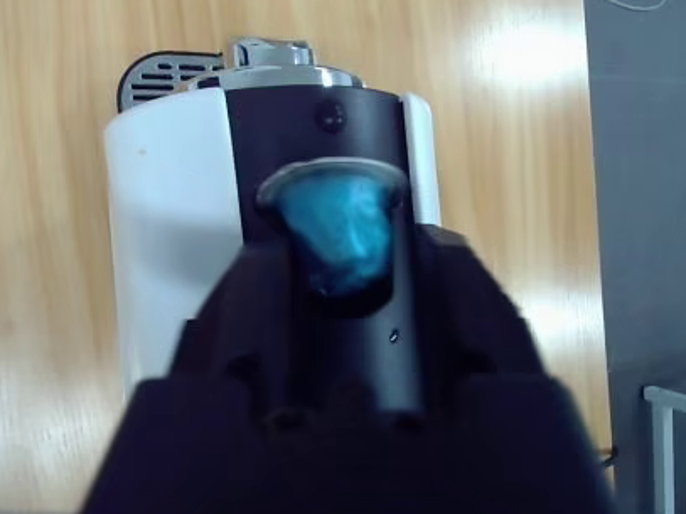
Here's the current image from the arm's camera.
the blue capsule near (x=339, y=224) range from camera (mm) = 110
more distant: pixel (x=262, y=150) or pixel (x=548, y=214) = pixel (x=548, y=214)
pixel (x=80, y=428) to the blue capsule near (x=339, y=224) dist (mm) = 266
